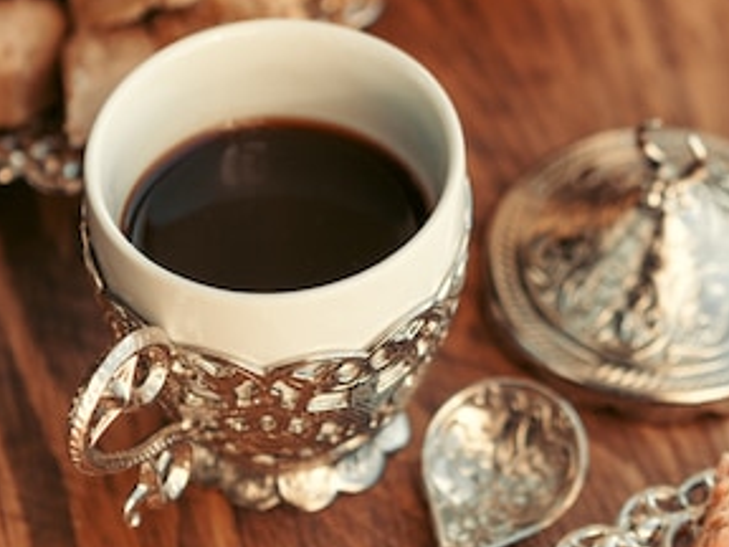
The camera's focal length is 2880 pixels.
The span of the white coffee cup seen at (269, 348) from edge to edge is 5.7 cm.
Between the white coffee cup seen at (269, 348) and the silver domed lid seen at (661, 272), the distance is 8.8 cm.
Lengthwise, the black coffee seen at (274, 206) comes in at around 4.7 cm.
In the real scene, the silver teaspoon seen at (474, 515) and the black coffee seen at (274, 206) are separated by 5.9 cm, point to point.
